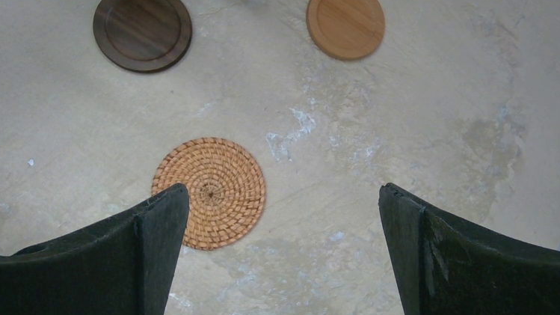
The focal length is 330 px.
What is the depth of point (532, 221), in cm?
38.9
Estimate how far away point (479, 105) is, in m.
0.386
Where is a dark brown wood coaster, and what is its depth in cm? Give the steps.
Position in the image: (143, 31)
Edges: (98, 5), (186, 49)
Apparent size = √((186 - 98)² + (49 - 5)²) = 98 px
Actual size ≈ 9.1 cm
Depth = focal length × actual size / apparent size = 330 × 9.1 / 98 = 30.6 cm
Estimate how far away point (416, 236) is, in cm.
10.8
